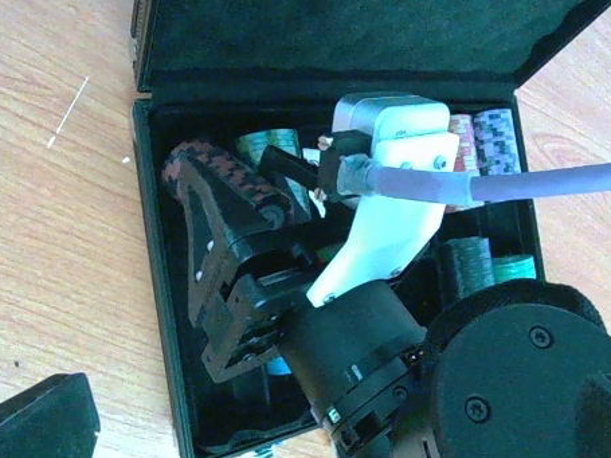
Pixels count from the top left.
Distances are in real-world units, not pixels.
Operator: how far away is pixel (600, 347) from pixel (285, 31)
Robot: The distance is about 0.224 m.
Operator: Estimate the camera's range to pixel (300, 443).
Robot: Its depth is about 0.347 m.
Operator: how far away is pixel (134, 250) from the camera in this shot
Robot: Depth: 0.312 m.
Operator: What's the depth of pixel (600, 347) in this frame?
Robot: Roughly 0.129 m from the viewpoint.
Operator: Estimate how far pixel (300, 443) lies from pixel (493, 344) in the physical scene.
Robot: Approximately 0.250 m.
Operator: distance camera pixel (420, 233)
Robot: Somewhere near 0.203 m.
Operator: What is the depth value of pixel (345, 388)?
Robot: The camera is 0.196 m from pixel (345, 388).
